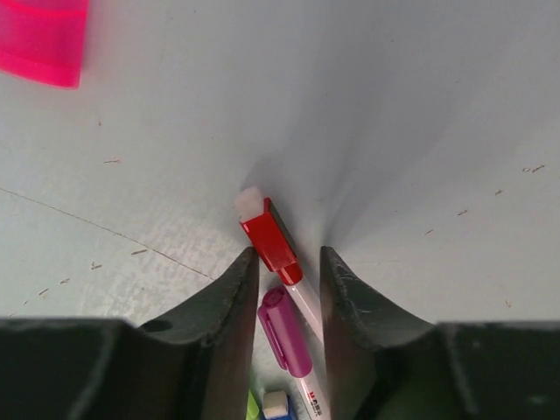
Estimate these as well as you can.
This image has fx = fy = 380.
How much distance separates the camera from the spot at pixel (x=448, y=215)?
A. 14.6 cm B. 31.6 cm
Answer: A.
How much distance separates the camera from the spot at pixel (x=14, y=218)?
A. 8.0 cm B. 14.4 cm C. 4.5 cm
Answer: B.
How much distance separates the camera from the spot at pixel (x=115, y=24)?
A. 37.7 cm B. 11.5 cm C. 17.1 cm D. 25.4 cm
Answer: B.
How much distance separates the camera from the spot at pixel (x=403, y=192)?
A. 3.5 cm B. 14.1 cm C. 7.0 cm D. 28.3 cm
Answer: B.
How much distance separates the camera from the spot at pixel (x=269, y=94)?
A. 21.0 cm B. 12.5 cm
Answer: B.
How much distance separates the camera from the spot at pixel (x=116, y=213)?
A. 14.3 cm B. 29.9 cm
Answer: A.
